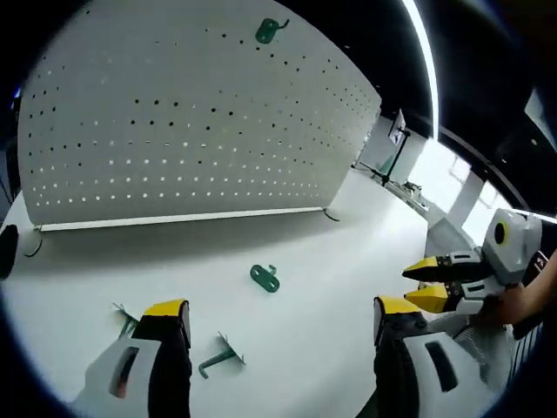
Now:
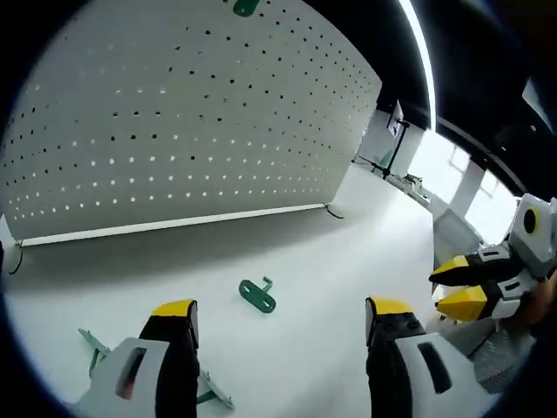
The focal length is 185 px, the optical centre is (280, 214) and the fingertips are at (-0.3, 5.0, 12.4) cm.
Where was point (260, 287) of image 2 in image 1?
[268, 271]
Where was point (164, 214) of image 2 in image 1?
[173, 210]
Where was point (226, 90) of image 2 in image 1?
[233, 104]
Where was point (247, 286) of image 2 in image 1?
[257, 269]
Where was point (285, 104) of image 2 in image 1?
[285, 116]
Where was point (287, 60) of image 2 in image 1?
[291, 79]
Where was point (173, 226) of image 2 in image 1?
[180, 221]
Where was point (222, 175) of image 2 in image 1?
[224, 178]
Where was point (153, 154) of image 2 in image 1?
[164, 157]
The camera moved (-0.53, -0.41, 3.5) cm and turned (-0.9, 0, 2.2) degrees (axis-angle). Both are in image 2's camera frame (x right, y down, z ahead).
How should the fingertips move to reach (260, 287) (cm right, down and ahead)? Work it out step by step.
In image 1: (268, 271)
Lens distortion: too large to triangulate
Estimated depth ≈ 20.5 cm
Right of the camera ≈ -2.3 cm
Down from the camera ≈ 8.6 cm
Offset = (right, down, depth) − fingertips = (-2.3, 8.6, 20.5) − (-0.3, 5.0, 12.4) = (-2.0, 3.6, 8.1) cm
If I closed now, would that point be between the fingertips? no
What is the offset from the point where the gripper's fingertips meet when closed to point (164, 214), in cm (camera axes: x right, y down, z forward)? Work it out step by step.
In image 1: (173, 210)
Lens distortion: too large to triangulate
Estimated depth ≈ 21.6 cm
Right of the camera ≈ -15.7 cm
Down from the camera ≈ 0.0 cm
Offset = (right, down, depth) − fingertips = (-15.7, 0.0, 21.6) − (-0.3, 5.0, 12.4) = (-15.4, -5.0, 9.2) cm
If I closed now, would that point be between the fingertips? no
